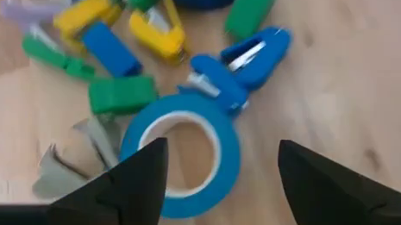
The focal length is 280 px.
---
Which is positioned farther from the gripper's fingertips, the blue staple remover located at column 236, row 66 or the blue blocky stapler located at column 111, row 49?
the blue blocky stapler
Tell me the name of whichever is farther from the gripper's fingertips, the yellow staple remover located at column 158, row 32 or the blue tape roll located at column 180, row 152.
the yellow staple remover
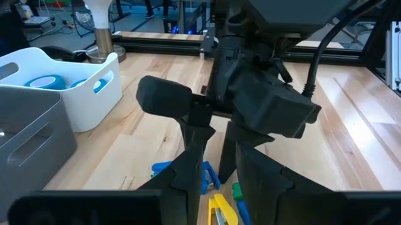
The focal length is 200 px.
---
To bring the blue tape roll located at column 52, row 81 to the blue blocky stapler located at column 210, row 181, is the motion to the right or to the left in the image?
right
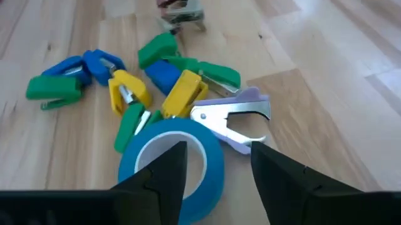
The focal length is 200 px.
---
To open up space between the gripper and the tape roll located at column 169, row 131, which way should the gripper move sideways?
right
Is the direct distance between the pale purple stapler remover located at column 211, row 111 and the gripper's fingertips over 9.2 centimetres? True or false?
false
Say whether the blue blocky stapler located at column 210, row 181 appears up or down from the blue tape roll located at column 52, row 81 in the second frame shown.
down
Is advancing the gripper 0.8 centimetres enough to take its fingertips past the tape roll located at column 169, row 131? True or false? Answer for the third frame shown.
false
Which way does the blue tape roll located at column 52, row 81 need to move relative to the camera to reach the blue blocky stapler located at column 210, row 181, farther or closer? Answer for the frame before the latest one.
closer
